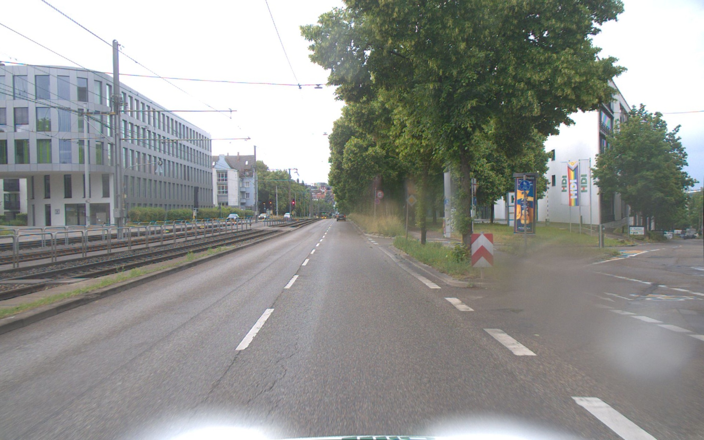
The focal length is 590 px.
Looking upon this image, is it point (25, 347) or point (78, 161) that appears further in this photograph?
point (78, 161)

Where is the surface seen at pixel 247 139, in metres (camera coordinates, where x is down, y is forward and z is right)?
(-4.48, 35.93, -6.71)

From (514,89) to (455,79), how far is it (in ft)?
5.45

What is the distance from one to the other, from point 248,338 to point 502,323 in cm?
364

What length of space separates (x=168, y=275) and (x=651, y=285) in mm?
11449

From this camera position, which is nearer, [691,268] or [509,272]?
[509,272]

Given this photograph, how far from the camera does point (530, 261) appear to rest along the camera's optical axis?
2011 cm

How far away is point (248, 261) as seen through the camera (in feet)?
61.6

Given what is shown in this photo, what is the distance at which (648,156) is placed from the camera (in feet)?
208

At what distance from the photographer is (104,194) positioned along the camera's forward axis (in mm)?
75130

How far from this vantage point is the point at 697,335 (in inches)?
308

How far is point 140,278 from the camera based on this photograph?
13082 millimetres

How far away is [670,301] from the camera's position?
1091cm

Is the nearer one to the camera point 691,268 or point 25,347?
point 25,347

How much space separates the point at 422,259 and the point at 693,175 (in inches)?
2600

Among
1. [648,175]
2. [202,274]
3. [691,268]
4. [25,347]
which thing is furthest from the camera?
[648,175]

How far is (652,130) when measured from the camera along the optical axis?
6270 cm

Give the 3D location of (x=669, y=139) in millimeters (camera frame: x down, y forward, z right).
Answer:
(-9172, 73638, 38769)

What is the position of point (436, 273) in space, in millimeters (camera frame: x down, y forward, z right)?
(1435, 15578, 2074)

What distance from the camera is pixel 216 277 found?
14474 millimetres

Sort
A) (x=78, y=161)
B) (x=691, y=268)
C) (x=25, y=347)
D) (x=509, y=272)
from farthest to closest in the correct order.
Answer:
(x=78, y=161) → (x=691, y=268) → (x=509, y=272) → (x=25, y=347)

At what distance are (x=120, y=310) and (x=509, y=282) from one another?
7883 mm

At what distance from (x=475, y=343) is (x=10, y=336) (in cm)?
579
